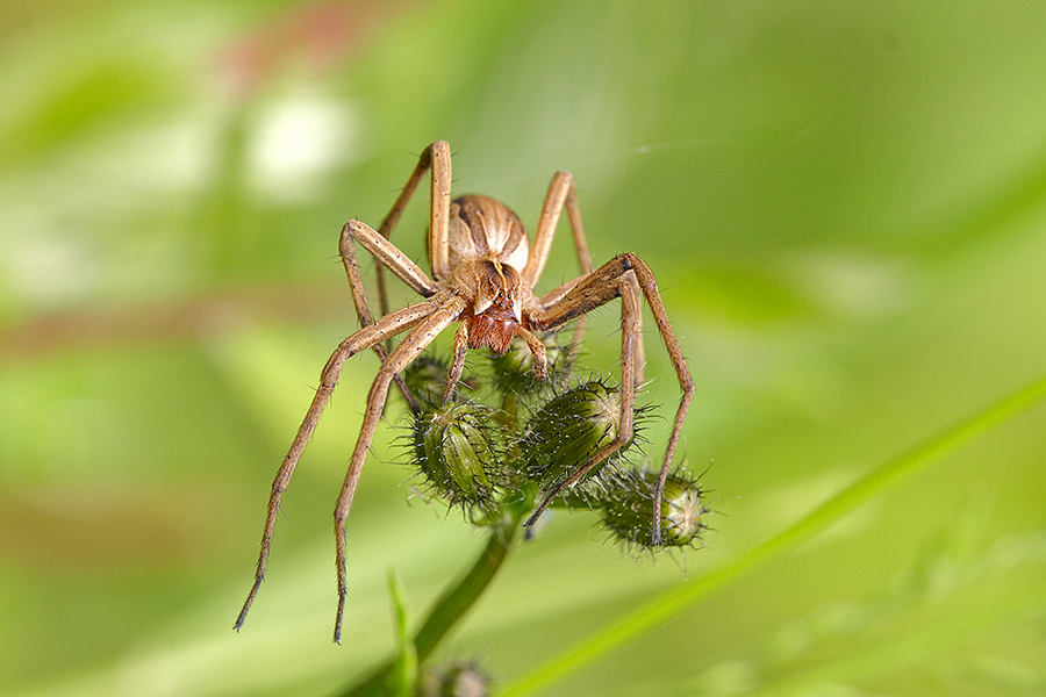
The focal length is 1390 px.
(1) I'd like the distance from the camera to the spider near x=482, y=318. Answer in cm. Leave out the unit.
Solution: 7.4
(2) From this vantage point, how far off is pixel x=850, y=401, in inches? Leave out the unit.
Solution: 4.1
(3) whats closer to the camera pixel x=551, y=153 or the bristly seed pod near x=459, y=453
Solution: bristly seed pod near x=459, y=453
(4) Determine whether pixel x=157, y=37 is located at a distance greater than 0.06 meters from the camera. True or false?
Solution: True.
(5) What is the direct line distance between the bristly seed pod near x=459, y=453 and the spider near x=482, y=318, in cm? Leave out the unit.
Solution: 1.7
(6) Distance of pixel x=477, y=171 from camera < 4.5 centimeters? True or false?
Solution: False.
